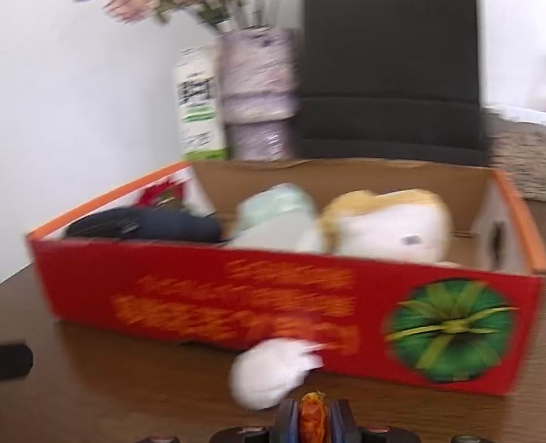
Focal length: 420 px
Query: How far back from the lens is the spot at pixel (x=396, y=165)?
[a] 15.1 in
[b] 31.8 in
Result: a
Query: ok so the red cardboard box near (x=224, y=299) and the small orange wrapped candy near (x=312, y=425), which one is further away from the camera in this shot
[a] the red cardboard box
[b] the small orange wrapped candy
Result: a
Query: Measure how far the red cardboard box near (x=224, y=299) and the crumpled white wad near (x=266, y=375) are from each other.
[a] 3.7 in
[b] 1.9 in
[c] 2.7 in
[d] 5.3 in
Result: b
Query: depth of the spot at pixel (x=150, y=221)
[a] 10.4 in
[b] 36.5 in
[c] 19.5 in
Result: a
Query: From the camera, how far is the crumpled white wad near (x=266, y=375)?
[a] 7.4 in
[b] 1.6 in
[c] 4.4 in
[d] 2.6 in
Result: a
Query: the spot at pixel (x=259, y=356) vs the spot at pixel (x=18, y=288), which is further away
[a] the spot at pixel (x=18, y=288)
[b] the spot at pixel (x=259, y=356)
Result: a
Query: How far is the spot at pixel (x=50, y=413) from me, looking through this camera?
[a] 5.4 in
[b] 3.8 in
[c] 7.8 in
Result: c
